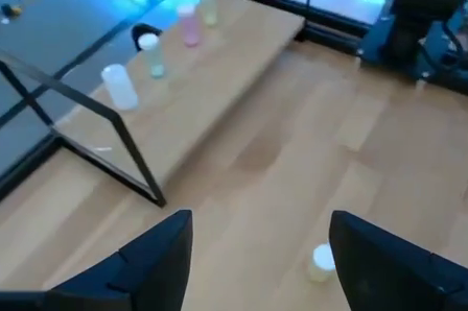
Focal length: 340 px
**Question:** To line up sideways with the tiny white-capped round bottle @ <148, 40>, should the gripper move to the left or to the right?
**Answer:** left

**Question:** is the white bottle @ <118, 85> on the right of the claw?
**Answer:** no

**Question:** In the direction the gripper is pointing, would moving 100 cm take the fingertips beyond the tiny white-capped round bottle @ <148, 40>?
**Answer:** yes

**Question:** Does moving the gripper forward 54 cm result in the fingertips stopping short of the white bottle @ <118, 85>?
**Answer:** no

